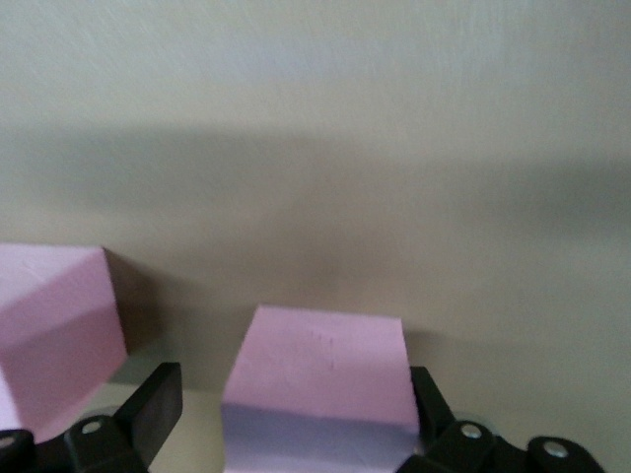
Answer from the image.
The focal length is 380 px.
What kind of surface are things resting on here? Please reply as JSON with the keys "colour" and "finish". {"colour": "beige-grey", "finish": "smooth and slightly shiny"}
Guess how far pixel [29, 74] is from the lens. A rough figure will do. 142 mm
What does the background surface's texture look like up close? It has a fine, faintly brushed grain with soft, blurry reflections.
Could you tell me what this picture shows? Two pink blocks sit on a smooth, shiny beige-grey surface, with the black fingers of a gripper reaching in from the bottom edge.
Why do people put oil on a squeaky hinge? Oil reduces the friction between the moving parts, which stops the squeak.
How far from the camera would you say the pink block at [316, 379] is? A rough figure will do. 131 mm
